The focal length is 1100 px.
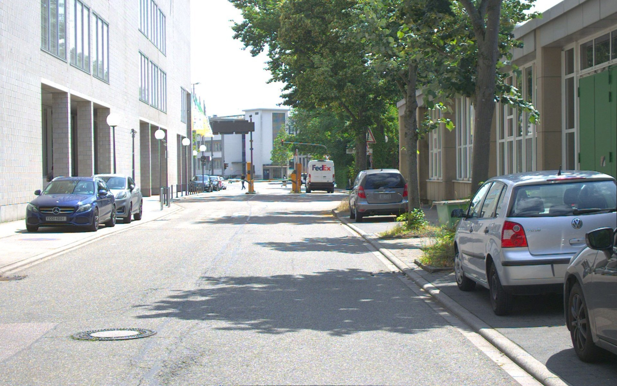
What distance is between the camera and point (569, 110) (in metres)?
25.0

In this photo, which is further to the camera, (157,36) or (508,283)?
(157,36)

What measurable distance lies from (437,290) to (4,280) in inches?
267

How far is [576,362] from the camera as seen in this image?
28.9 ft

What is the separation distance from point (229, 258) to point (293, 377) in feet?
36.7

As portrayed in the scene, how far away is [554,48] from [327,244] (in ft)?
22.8

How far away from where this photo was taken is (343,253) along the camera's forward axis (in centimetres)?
2064

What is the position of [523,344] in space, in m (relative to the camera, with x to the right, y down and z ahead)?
(1.91, 1.36, 9.69)

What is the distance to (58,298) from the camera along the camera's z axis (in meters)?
14.1

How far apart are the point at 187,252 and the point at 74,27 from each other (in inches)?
991

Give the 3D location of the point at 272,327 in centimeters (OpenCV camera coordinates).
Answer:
(-33, 138, 1101)

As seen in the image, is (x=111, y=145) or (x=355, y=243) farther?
(x=111, y=145)

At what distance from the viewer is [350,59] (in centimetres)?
3816

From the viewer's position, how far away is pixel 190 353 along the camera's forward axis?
9.42m

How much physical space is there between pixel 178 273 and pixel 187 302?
3.87 metres

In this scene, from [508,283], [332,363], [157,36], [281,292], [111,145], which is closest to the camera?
[332,363]

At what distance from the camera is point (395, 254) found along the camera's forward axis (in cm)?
2053

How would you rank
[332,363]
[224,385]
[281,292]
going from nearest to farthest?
[224,385] < [332,363] < [281,292]

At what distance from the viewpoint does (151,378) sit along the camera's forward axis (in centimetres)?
832

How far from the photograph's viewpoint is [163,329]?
11.0m

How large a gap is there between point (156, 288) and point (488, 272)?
4.97 meters

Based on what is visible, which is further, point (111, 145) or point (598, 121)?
point (111, 145)

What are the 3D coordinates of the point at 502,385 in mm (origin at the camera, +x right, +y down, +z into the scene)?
(1430, 1426, 8053)
